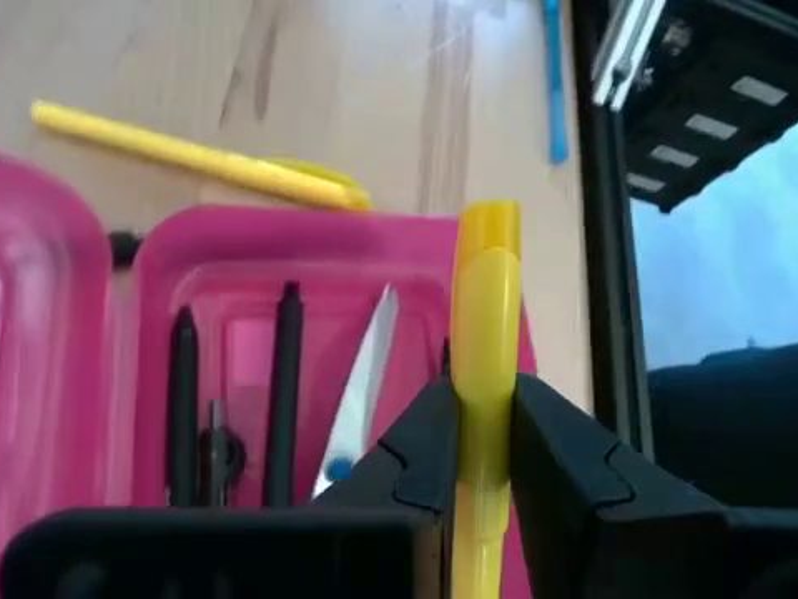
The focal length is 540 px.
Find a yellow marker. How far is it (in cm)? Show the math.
Position in the image: (301, 182)
Opposite edges: (32, 118), (368, 198)
Size in the image = √((368 − 32)² + (198 − 118)²) = 345 px
Real size ≈ 13.9 cm
Depth = focal length × real size / size in the image = 540 × 13.9 / 345 = 21.8 cm
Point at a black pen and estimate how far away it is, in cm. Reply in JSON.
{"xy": [180, 450], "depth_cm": 18.0}
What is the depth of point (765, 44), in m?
0.39
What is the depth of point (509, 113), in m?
0.30
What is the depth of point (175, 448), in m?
0.18
